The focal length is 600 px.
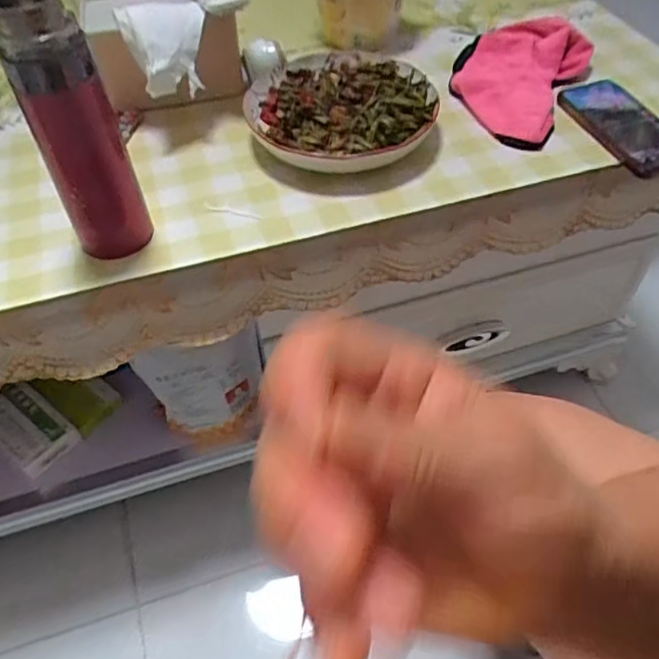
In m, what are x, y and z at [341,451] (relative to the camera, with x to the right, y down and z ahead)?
(0.003, 0.028, 0.138)

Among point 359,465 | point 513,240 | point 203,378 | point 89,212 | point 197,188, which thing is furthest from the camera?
point 203,378

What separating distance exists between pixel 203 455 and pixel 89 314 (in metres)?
0.368

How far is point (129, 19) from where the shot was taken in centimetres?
61.6

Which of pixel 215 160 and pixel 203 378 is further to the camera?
pixel 203 378

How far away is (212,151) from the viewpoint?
65.3 cm

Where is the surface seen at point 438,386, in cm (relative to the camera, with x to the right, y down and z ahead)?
(3.3, 1.7, 17.9)

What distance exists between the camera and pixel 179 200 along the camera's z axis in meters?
0.611

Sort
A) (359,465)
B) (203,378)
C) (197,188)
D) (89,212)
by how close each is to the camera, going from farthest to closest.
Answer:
(203,378) > (197,188) > (89,212) > (359,465)

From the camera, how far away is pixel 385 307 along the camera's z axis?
2.513 ft

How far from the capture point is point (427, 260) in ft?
2.166

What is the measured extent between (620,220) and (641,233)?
10.6 cm

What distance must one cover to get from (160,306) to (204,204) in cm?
11.8

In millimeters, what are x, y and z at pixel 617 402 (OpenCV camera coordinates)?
(535, 135, 1105)

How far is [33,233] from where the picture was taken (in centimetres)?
57.2

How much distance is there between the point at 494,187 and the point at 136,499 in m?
0.672

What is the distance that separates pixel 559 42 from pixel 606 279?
346 mm

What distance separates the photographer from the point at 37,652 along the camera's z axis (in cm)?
80.7

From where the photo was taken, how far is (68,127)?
47.0 centimetres

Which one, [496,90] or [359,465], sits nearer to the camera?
[359,465]

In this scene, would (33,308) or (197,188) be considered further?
(197,188)

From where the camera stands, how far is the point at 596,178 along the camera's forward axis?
26.14 inches

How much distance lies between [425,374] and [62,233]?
1.595ft
